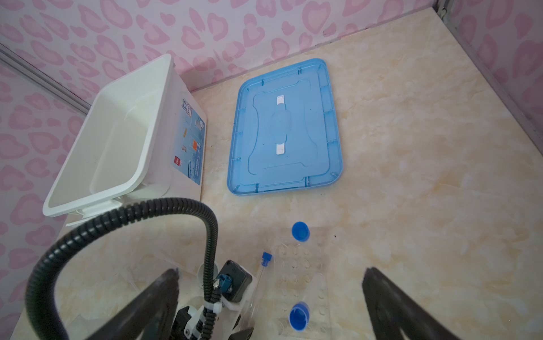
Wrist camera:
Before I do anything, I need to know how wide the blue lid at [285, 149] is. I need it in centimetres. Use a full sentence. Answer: The blue lid at [285, 149] is approximately 25.1 centimetres in width.
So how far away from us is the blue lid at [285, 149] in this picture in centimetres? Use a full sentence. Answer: The blue lid at [285, 149] appears at a camera distance of 41.8 centimetres.
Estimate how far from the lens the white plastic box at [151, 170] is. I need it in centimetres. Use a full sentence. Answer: In camera coordinates, the white plastic box at [151, 170] has a depth of 31.3 centimetres.
